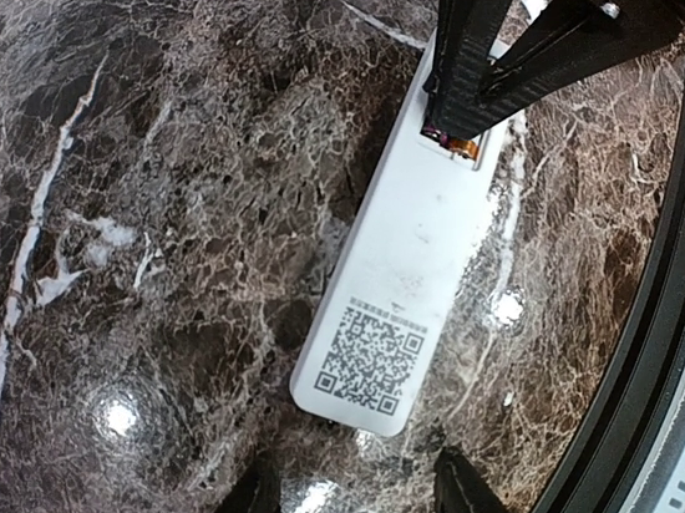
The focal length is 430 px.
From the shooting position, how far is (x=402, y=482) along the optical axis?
0.139 m

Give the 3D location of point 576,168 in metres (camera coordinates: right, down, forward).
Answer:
(0.103, -0.038, 0.166)

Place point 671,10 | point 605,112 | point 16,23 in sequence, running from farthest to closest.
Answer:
point 605,112
point 16,23
point 671,10

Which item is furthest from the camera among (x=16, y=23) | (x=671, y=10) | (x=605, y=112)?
(x=605, y=112)

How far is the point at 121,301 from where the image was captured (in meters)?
0.127

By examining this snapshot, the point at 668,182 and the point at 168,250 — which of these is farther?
the point at 668,182

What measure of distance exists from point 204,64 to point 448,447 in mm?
166

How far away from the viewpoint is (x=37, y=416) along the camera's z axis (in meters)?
0.117

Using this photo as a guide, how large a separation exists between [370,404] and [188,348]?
0.198 feet

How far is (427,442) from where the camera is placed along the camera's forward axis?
14.2 centimetres

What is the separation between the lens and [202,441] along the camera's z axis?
0.420 feet

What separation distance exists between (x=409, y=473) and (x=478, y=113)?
12.4cm

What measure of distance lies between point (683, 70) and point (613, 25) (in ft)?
0.632

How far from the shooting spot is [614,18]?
0.083 m

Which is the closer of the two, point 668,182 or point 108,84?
point 108,84

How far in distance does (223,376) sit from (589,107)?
195mm

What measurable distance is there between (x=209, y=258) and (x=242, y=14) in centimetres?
9.5

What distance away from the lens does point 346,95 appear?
0.149m

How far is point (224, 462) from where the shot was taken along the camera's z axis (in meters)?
0.128

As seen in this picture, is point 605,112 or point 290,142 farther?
point 605,112

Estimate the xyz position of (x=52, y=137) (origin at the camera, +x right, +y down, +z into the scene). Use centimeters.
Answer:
(-10.6, -4.2, 12.7)

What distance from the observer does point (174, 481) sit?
124 mm

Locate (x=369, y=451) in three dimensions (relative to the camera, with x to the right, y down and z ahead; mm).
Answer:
(9, 68, 138)
